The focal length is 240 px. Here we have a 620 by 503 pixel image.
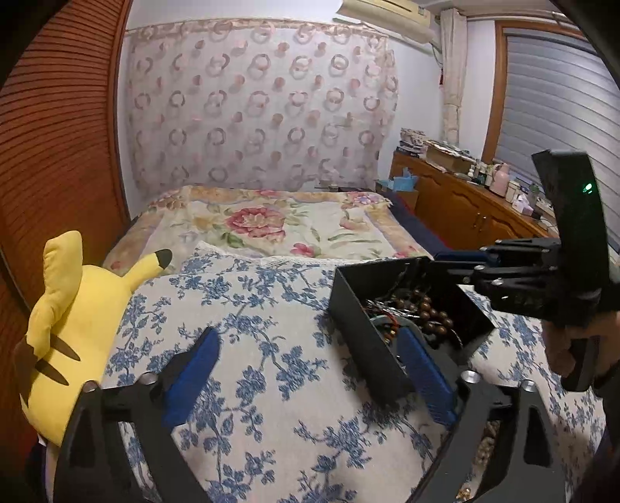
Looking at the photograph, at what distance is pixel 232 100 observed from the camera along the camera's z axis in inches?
57.30

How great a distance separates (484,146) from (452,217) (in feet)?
2.551

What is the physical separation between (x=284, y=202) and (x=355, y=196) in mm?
441

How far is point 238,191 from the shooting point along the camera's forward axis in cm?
123.9

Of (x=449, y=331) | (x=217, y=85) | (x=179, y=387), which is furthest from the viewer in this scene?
(x=217, y=85)

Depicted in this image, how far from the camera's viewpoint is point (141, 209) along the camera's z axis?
1.721 m

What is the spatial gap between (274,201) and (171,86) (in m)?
1.365

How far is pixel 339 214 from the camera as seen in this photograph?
116.2 centimetres

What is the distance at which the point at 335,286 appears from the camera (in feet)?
0.765

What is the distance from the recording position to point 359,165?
2.014 meters

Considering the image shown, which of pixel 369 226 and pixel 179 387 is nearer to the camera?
pixel 179 387

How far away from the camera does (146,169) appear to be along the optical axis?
60.83 inches

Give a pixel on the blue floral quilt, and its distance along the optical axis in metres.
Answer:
(271, 386), 0.181 metres

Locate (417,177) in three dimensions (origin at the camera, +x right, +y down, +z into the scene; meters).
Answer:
(0.916, -0.728, 1.773)

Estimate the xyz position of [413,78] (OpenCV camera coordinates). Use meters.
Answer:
(0.984, -1.751, 1.577)

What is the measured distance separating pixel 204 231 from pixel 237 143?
3.802ft

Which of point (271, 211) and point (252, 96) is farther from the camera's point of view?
point (252, 96)

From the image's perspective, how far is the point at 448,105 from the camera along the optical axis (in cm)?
151.4
